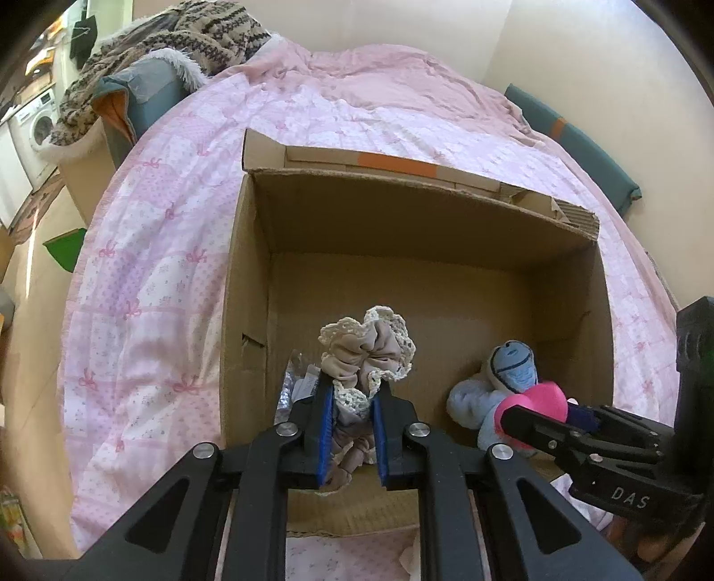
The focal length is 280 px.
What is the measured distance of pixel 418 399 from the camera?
215 millimetres

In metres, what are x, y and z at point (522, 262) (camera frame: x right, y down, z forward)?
(0.168, -0.041, 0.235)

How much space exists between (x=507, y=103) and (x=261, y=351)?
146.5 cm

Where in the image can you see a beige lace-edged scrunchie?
[368,348]

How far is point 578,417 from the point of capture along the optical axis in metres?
0.127

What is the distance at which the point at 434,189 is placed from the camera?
14.2cm

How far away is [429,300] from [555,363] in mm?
153

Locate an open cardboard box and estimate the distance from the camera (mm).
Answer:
(251, 278), 151 mm

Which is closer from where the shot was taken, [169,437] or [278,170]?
[278,170]

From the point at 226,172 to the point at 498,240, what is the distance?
34.7 cm

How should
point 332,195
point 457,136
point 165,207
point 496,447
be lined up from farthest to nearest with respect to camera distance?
point 457,136 → point 165,207 → point 332,195 → point 496,447

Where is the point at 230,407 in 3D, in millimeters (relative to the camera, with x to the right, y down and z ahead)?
(-54, 45, 106)

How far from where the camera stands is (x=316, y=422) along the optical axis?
0.082 metres

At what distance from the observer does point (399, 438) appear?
75mm

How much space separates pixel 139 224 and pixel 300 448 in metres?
0.290

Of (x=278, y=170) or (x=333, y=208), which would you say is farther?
(x=333, y=208)

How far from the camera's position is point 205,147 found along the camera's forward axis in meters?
0.320

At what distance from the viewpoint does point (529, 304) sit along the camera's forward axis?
0.260 m

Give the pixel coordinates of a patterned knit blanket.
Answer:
(188, 35)

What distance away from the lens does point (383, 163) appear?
29.6 centimetres
